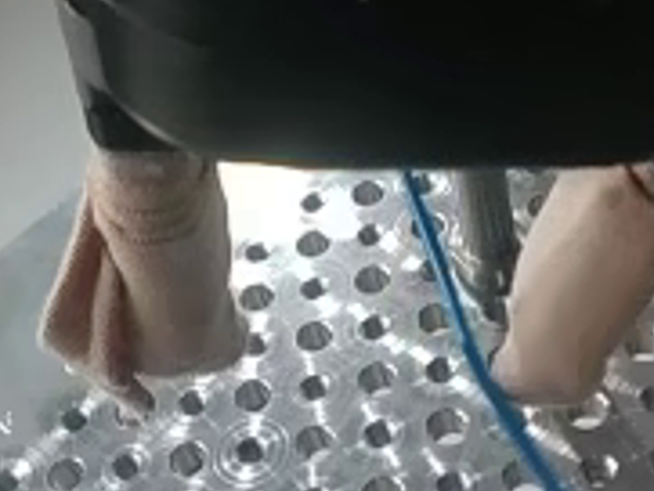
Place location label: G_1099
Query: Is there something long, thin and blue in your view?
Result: Yes, a long, thin blue cable runs through the view.
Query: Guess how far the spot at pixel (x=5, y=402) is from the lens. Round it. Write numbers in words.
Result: Twenty-six centimetres
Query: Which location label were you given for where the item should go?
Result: The location label is G_1099.
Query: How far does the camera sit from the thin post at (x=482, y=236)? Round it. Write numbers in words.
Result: Twenty-four centimetres
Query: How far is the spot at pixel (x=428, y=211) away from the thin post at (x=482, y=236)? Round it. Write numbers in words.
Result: Three centimetres
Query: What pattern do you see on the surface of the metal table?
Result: A grid of round holes
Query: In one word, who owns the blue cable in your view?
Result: Unknown
